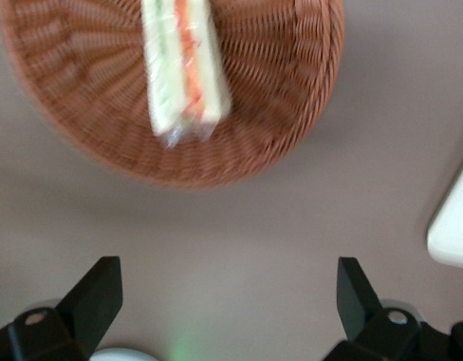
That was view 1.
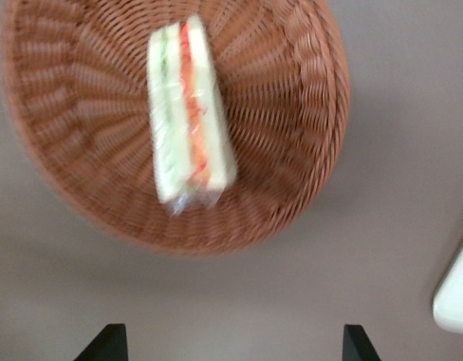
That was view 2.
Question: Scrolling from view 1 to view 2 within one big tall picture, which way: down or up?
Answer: Up.

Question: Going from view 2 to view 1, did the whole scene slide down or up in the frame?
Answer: Up.

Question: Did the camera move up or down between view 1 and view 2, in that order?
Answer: Up.

